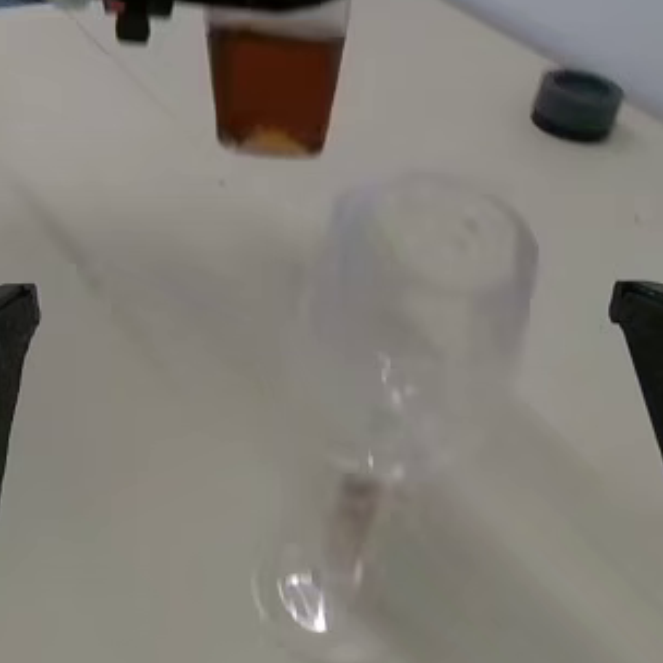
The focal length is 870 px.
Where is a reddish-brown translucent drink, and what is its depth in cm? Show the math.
Position in the image: (273, 90)
Endpoints: (212, 88), (331, 99)
Apparent span = sqrt((331 - 212)^2 + (99 - 88)^2) = 120 px
Real span ≈ 5.1 cm
Depth = focal length * real span / apparent span = 870 * 5.1 / 120 = 37.0 cm
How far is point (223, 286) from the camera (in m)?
0.477
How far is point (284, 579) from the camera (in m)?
0.338
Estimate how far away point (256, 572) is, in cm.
33.8
